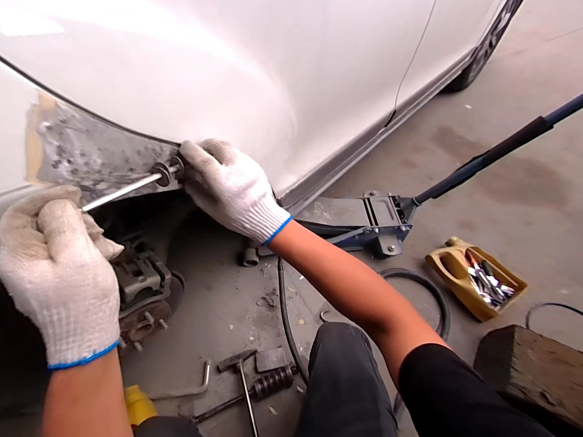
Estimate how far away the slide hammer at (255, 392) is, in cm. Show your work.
Opposite edges: (191, 418), (297, 371)
Real size across the line of sight ≈ 34.7 cm
Size in pixels = √((297 - 191)² + (418 - 371)²) = 116 px
Focal length ≈ 260 px
Distance from the camera = focal length × real size / size in pixels = 260 × 34.7 / 116 = 77.8 cm
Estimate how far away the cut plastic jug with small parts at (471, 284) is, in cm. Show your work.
Opposite edges: (445, 242), (508, 305)
Real size across the line of sight ≈ 34.6 cm
Size in pixels = √((508 - 445)² + (305 - 242)²) = 89 px
Distance from the camera = focal length × real size / size in pixels = 260 × 34.6 / 89 = 101.1 cm
